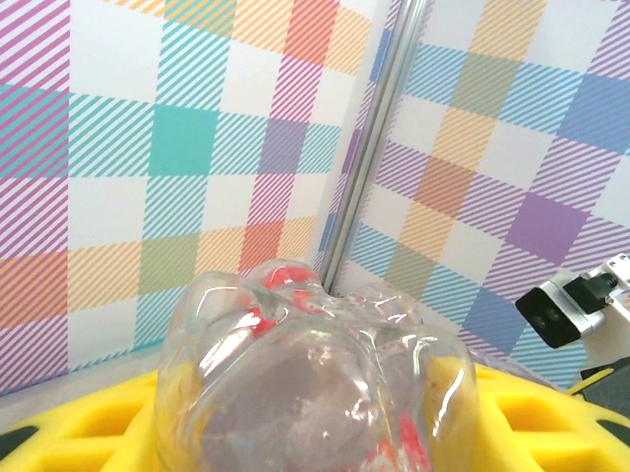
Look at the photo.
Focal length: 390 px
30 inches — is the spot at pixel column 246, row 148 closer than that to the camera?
yep
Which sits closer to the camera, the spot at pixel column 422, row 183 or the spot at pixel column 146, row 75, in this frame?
Looks like the spot at pixel column 146, row 75.
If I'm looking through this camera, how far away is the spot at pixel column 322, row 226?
31.1 inches.
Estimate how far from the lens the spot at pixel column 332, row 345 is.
The depth is 2.9 inches.
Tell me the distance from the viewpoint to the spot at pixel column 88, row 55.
Its depth is about 14.6 inches.
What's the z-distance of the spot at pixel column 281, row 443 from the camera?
That's 2.5 inches.
